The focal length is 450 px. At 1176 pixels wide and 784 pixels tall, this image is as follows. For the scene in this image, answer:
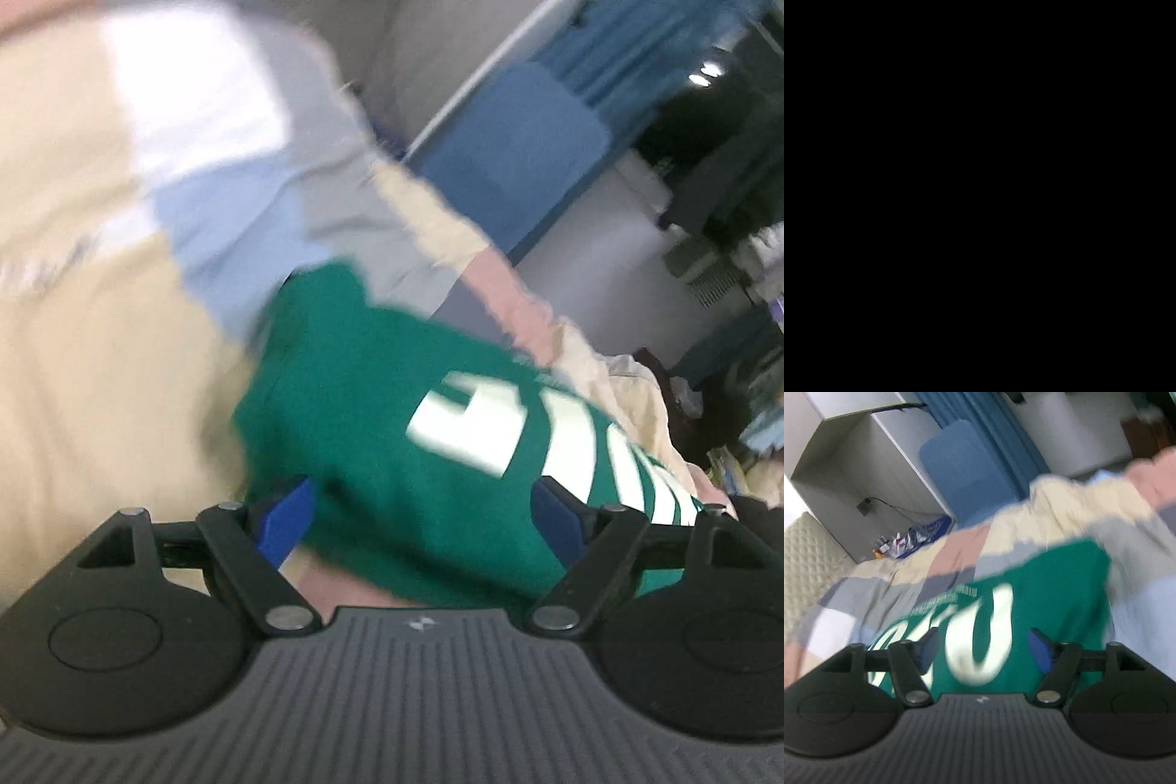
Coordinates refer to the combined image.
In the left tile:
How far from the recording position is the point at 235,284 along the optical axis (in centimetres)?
29.8

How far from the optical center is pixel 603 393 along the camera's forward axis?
2.023ft

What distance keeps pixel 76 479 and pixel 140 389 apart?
0.212 ft

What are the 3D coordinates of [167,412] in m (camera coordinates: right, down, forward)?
(-0.117, 0.011, 0.216)

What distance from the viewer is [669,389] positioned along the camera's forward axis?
1935mm

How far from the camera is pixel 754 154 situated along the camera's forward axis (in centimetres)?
83.2

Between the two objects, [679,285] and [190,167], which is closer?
[190,167]

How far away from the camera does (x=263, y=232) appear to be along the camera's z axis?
0.338m

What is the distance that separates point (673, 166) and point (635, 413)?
1436 millimetres

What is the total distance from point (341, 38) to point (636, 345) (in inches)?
81.82

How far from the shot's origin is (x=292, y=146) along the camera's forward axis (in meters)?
0.364

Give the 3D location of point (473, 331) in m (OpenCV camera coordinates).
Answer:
(0.087, -0.065, 0.475)

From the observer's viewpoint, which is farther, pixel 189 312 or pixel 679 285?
pixel 679 285

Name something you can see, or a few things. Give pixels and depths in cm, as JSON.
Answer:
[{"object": "patchwork quilt", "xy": [94, 374], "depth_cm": 19.4}]

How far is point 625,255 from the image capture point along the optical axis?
197.9 cm

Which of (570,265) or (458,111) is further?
(570,265)

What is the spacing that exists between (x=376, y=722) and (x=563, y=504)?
0.085m

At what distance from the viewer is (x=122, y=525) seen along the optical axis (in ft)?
0.274
